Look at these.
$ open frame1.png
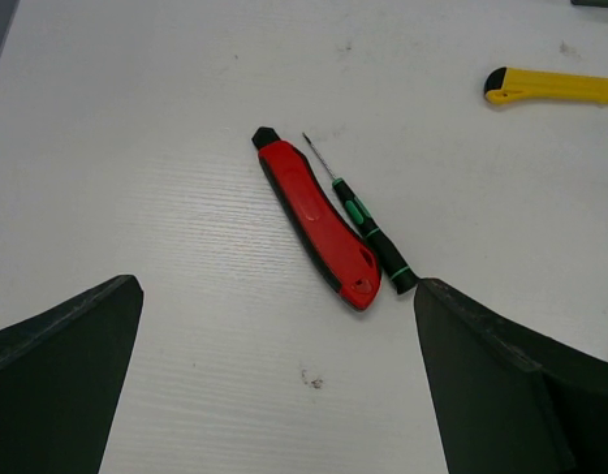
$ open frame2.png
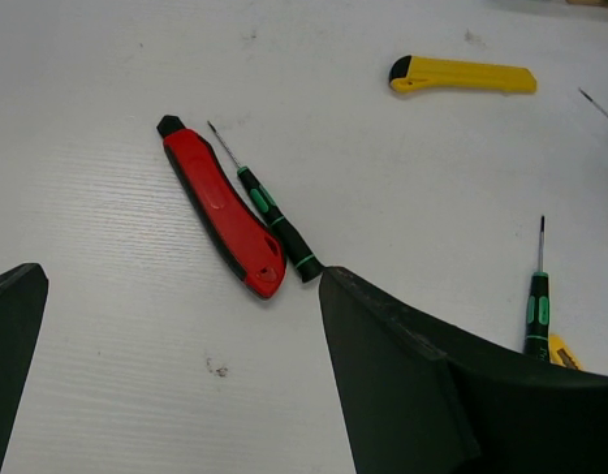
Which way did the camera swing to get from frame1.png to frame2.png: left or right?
Right.
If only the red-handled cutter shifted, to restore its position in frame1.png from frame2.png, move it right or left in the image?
Right.
